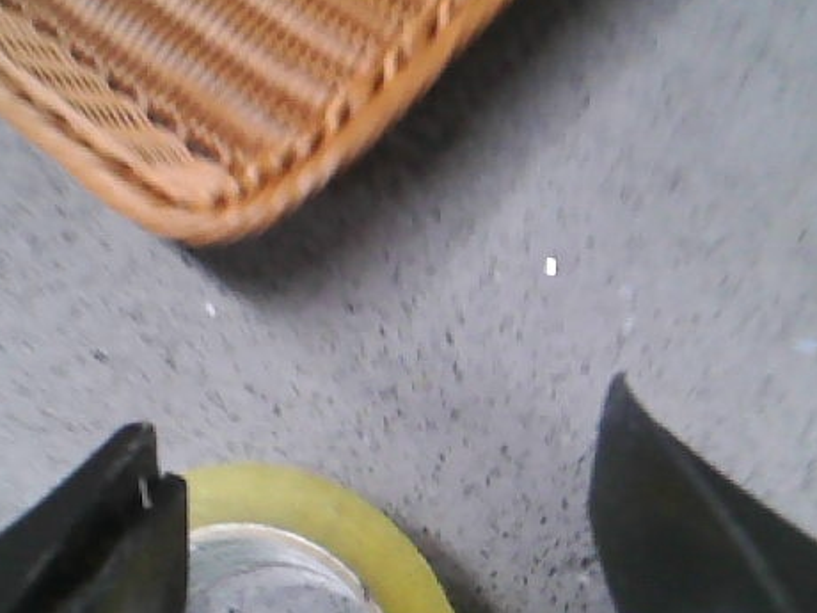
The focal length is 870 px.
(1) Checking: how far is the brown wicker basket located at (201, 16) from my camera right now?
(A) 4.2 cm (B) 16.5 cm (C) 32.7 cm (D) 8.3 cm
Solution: C
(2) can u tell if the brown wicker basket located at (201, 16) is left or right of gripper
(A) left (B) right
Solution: A
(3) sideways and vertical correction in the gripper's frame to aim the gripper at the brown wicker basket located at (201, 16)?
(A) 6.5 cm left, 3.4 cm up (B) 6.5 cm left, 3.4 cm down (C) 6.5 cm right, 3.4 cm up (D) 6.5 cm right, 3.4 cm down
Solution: A
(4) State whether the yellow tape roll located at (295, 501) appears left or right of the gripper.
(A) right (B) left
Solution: B
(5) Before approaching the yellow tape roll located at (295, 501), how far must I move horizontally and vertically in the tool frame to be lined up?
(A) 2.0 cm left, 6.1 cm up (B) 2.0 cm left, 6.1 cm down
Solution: B
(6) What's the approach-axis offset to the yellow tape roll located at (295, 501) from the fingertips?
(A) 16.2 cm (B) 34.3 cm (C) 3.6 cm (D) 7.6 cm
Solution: D
